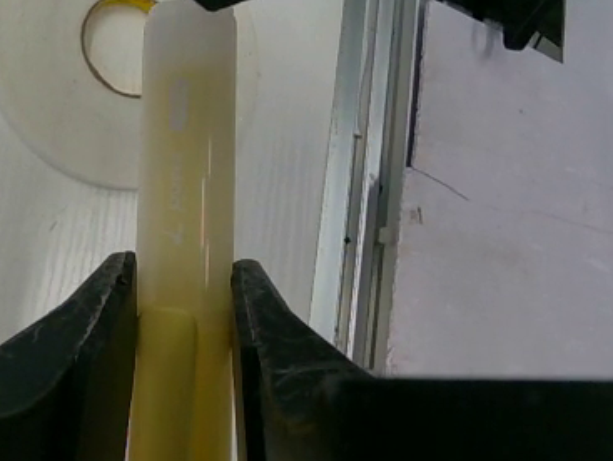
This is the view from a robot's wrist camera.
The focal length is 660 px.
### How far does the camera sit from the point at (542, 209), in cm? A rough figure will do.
38

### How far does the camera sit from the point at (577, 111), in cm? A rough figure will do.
41

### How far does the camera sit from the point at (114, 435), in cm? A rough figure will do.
11

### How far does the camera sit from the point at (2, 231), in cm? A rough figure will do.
22

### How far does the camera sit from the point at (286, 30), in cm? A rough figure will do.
29

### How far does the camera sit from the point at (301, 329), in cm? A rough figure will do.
10

